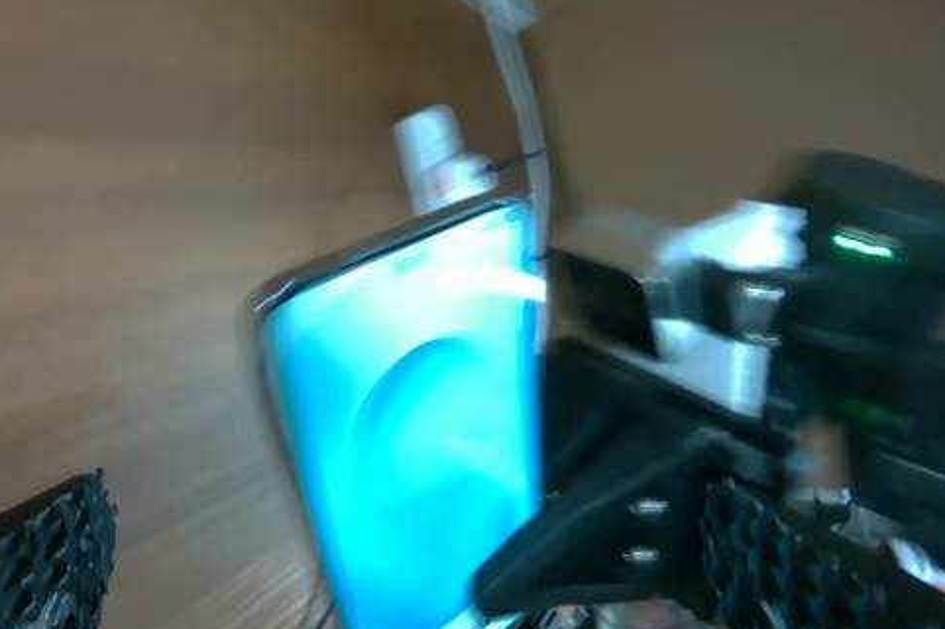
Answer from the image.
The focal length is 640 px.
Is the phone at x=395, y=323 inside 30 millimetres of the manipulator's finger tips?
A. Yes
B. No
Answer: B
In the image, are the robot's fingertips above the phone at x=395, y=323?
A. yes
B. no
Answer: B
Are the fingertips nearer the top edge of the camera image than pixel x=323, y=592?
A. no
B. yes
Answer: B
